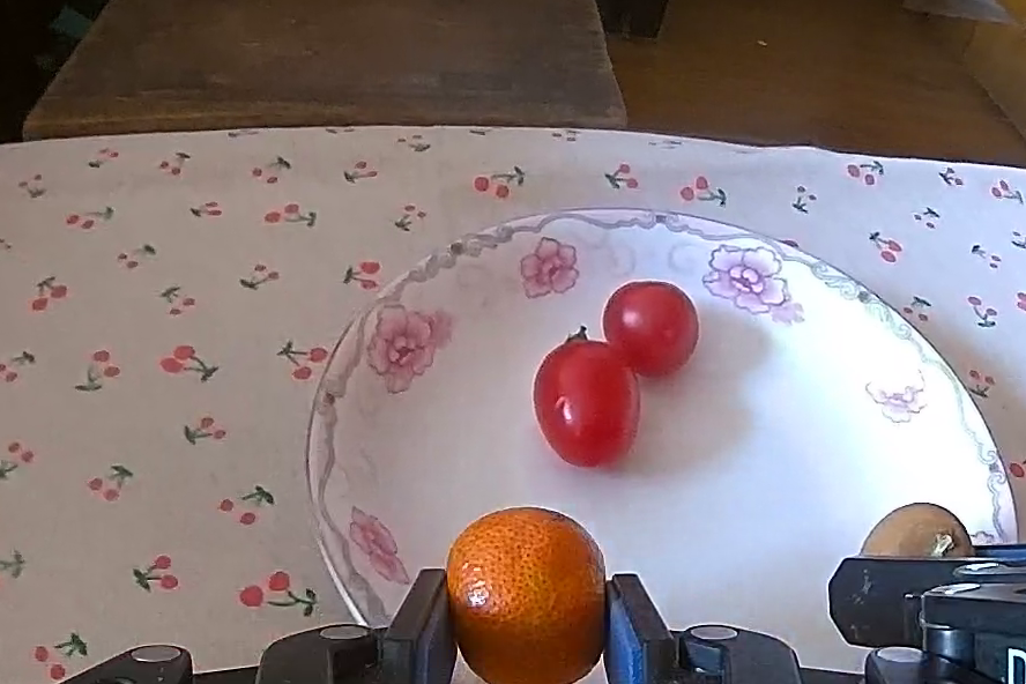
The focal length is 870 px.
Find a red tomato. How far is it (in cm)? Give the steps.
Pixel: (653, 326)
Opposite edges: (620, 288), (686, 361)
Apparent size = √((686 - 620)² + (361 - 288)²) = 98 px
Physical size ≈ 2.9 cm
Depth = focal length · physical size / apparent size = 870 · 2.9 / 98 = 25.7 cm
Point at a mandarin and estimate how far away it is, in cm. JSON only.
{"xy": [525, 575], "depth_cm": 13.9}
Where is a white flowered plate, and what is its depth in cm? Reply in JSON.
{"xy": [813, 414], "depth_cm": 25.6}
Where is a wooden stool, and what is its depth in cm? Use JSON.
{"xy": [267, 49], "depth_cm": 38.2}
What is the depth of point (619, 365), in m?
0.235
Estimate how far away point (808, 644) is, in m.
0.208
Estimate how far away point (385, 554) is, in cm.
19.7
